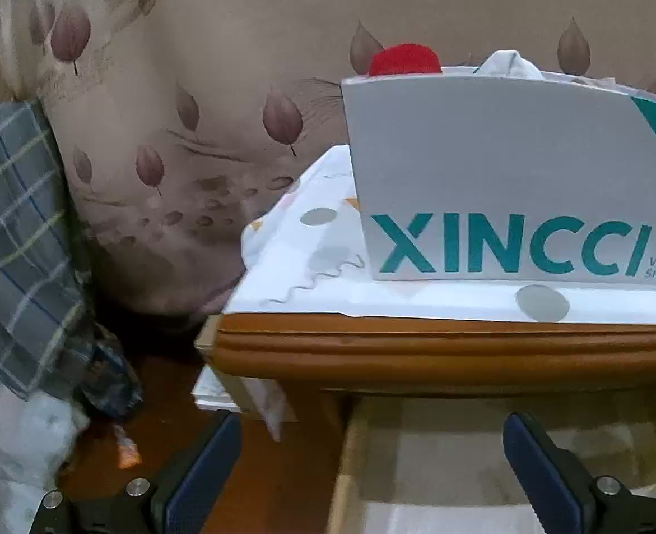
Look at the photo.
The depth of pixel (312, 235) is 26.5 centimeters.
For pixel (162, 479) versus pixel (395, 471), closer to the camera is pixel (162, 479).
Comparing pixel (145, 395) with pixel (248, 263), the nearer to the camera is pixel (248, 263).
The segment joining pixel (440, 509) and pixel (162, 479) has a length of 29.3 centimeters.
